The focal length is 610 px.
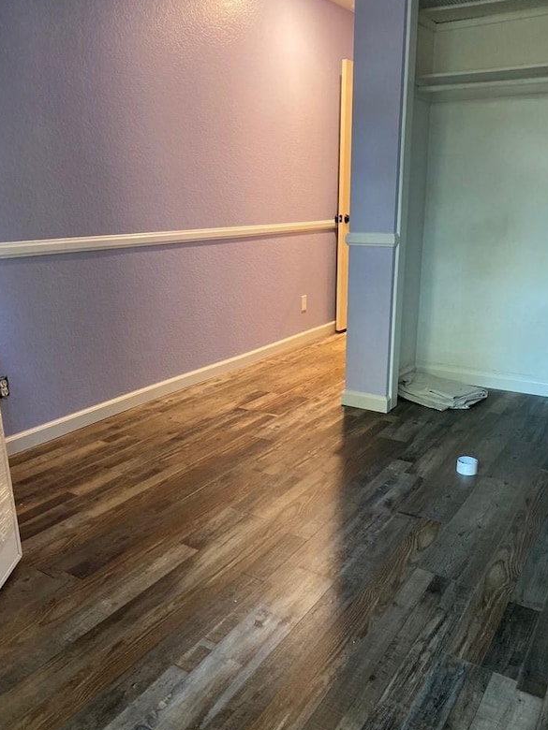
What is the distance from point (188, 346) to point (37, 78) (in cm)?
168

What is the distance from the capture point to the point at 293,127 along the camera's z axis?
14.4 feet

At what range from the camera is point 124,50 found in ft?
10.1

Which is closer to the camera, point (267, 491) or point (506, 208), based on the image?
point (267, 491)

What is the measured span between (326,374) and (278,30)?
2.31 meters

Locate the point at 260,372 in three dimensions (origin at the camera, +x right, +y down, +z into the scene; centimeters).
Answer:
(-9, 5, 416)

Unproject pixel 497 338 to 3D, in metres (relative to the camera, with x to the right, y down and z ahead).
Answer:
(1.36, -0.16, 3.70)

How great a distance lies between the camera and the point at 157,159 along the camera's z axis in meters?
3.37

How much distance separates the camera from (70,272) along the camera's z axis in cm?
300

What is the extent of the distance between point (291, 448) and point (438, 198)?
1.86m

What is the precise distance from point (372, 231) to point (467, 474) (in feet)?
4.48

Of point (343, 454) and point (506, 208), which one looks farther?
point (506, 208)

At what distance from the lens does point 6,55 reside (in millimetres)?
2559

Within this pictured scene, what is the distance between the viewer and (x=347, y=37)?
4.85 m

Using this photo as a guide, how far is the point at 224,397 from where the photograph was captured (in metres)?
3.65

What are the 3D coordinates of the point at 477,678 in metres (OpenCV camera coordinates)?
(0.50, 0.78, 1.50)

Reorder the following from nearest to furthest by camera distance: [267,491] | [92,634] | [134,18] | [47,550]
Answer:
[92,634]
[47,550]
[267,491]
[134,18]

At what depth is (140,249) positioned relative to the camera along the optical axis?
133 inches

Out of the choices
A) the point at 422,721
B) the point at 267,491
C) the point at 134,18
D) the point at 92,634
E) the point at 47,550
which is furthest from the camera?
the point at 134,18

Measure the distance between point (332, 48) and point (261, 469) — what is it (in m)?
3.54

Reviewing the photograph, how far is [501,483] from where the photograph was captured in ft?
8.27

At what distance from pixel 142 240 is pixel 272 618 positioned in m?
2.26

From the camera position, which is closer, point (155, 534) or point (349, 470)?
point (155, 534)
